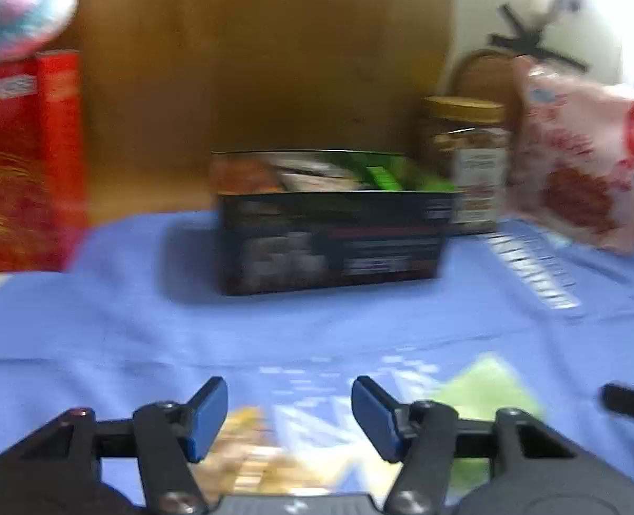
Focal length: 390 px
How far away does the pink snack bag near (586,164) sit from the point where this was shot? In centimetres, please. 41.9 cm.
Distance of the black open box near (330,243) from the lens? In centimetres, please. 31.4 cm.
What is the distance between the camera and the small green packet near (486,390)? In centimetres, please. 22.2 cm.
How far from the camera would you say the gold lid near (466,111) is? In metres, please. 0.396 m.
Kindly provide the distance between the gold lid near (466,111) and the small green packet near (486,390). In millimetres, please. 309 mm.
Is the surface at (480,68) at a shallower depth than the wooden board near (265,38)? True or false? False.
